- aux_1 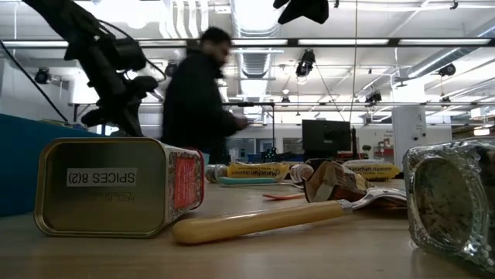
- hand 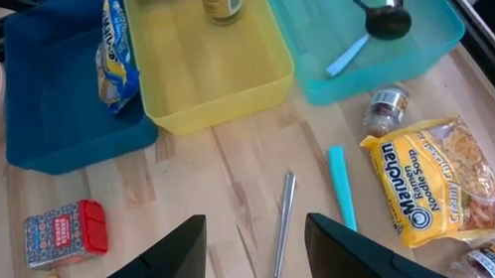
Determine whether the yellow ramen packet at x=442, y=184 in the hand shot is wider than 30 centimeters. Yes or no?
No.
